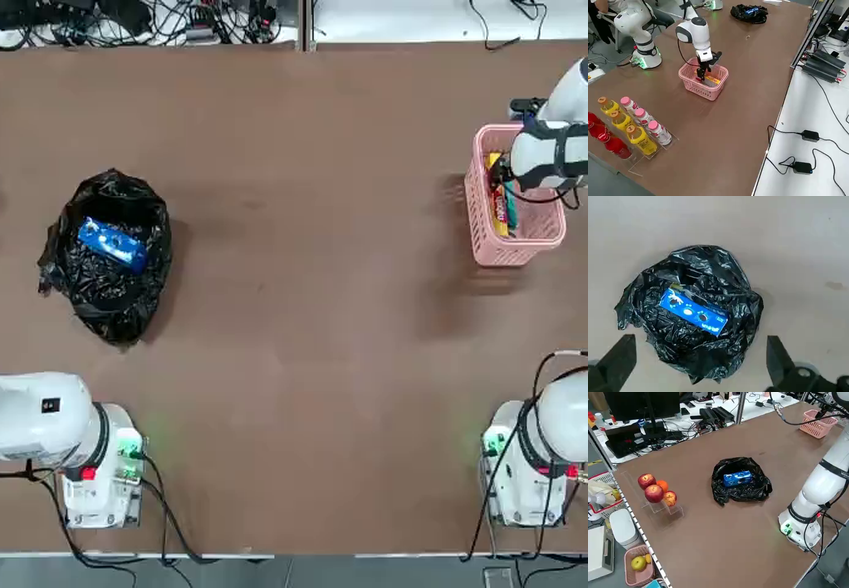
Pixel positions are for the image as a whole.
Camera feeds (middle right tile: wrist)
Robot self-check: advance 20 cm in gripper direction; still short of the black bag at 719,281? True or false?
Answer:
true
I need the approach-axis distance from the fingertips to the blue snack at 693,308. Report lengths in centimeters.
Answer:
40.3
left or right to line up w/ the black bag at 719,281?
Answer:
right
